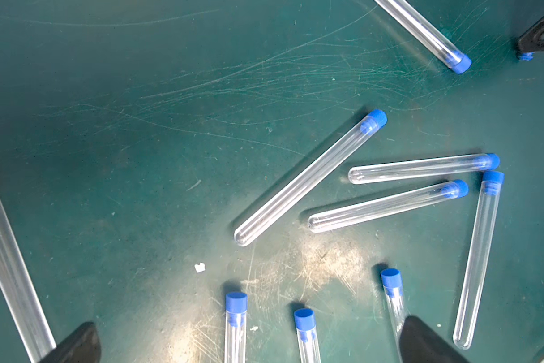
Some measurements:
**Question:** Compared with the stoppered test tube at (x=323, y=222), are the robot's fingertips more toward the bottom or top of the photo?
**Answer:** Bottom

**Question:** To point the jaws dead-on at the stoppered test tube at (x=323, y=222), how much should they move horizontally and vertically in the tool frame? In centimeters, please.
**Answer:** Right by 6 centimeters, down by 8 centimeters

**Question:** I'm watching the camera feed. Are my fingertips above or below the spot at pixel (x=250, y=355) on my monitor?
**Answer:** Above

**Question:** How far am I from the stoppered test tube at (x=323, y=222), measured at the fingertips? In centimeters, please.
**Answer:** Approx. 16 centimeters

